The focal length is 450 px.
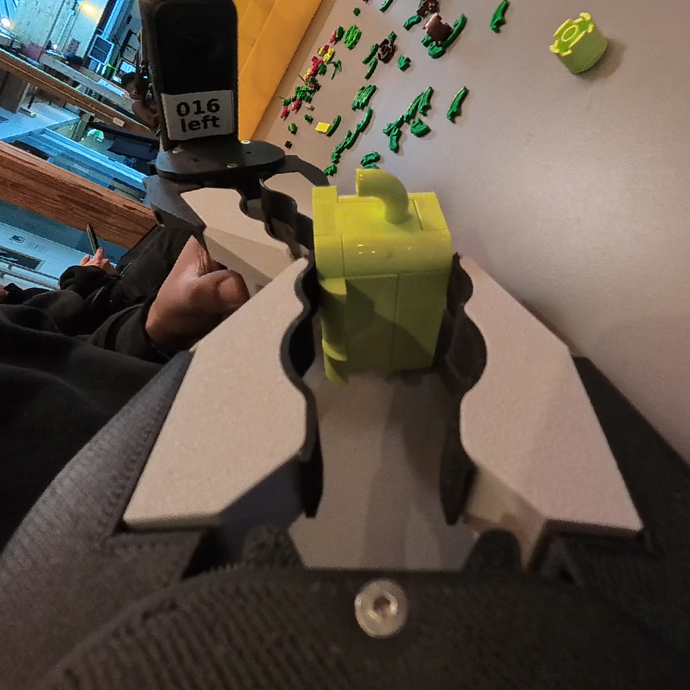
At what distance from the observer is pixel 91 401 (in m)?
0.298

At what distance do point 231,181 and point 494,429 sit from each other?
22.0 cm

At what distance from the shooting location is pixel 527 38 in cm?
18.7

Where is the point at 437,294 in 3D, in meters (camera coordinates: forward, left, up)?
(0.135, -0.030, 0.016)

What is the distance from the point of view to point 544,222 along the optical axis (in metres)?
0.150

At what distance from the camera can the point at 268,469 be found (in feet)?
0.238

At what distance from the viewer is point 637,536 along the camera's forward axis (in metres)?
0.061

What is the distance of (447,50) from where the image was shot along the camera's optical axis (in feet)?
0.804

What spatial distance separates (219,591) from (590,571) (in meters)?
0.045

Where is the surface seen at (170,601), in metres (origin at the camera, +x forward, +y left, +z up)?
(0.056, 0.019, -0.028)

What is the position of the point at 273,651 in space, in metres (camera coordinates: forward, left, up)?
(0.051, 0.007, -0.031)

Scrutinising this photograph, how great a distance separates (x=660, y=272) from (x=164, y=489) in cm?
12.6

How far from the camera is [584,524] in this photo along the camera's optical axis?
0.062 meters

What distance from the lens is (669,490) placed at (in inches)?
2.54

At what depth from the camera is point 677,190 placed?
0.373ft
